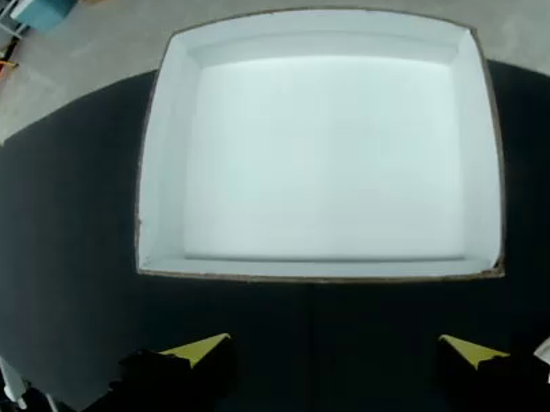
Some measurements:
**Quick sanity check: the spot at (225, 297) more than 20 centimetres out from the camera? Return a boolean.**
true

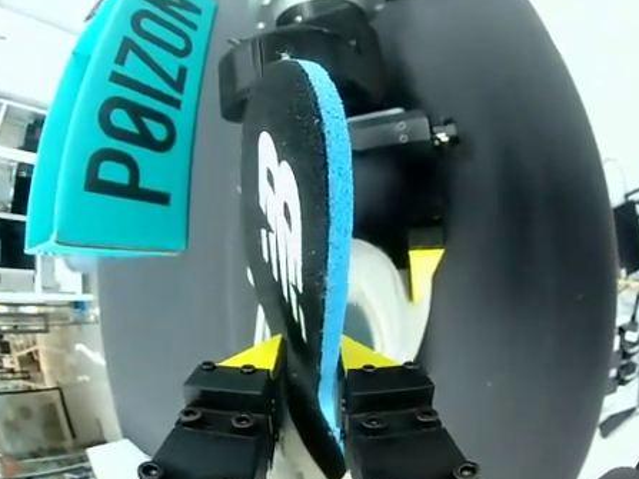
**Quick sanity check: the spot at (418, 103) more than 30 centimetres out from the camera? Return a boolean.**
false

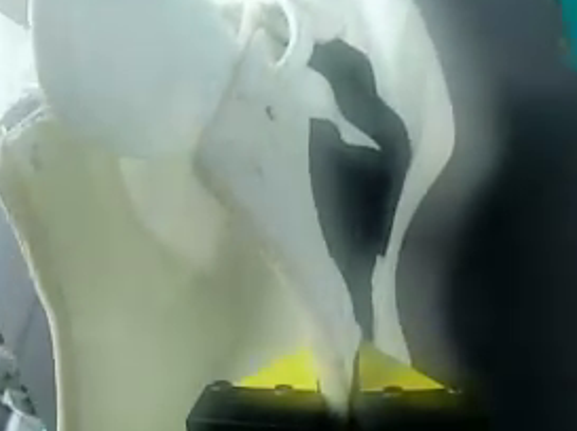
**Quick sanity check: the spot at (1, 322) more than 100 centimetres out from the camera? Return a boolean.**
false

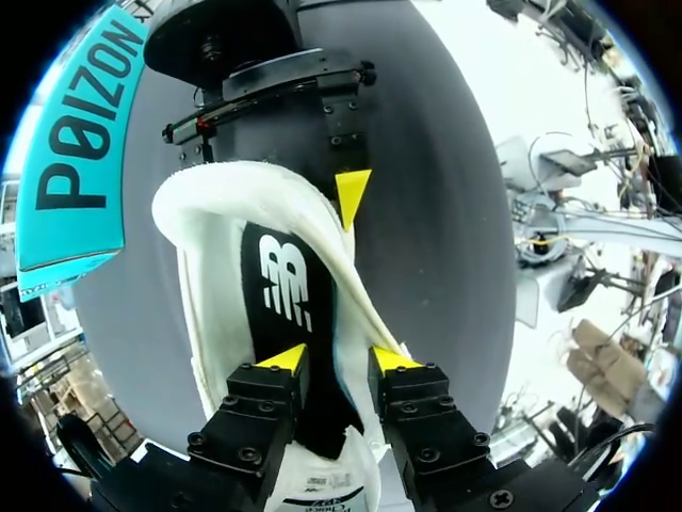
**Quick sanity check: the black insole at (282, 288) more than 30 centimetres out from the camera? Return a boolean.**
false

